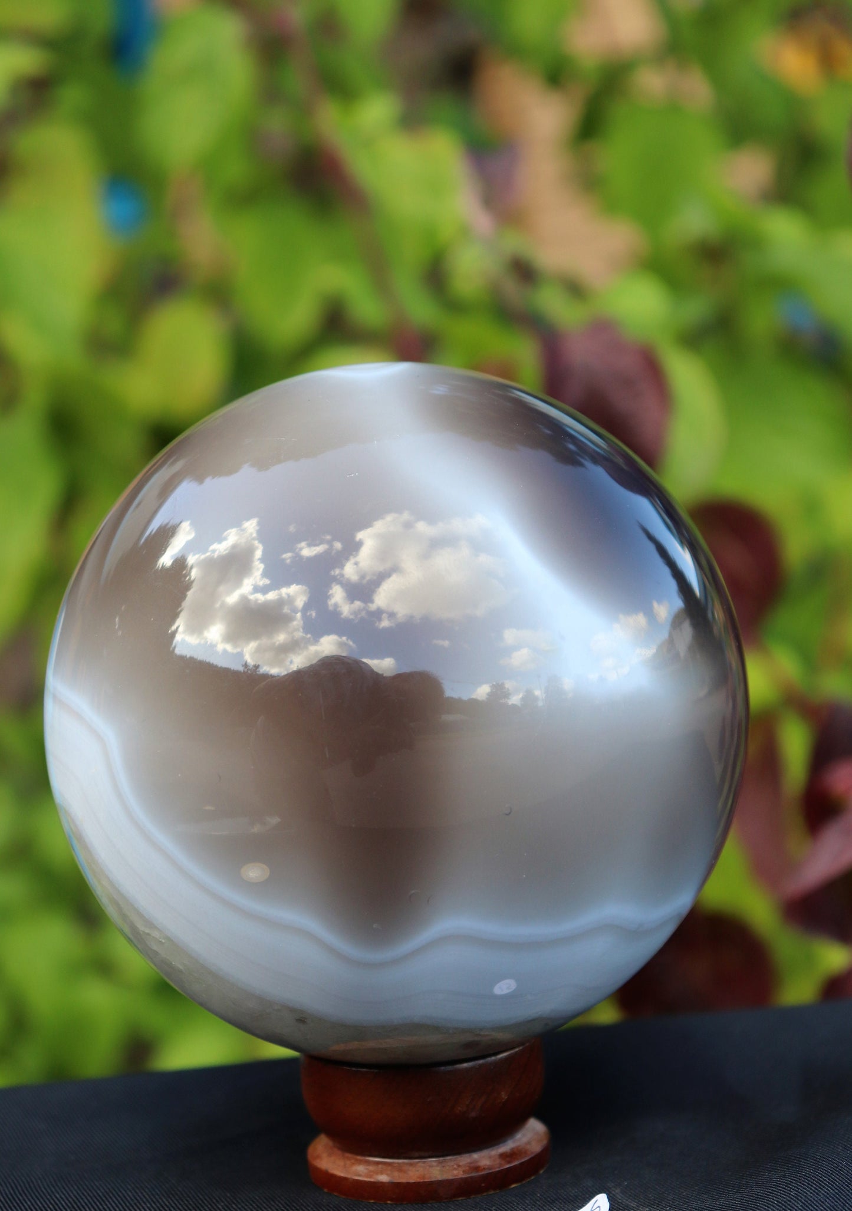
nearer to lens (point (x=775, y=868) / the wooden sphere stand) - the wooden sphere stand
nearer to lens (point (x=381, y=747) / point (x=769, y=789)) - point (x=381, y=747)
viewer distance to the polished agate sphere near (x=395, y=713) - 0.26 m
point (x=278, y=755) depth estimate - 0.26 m
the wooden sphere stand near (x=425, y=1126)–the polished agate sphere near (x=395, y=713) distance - 0.07 m
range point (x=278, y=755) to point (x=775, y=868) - 0.16 m
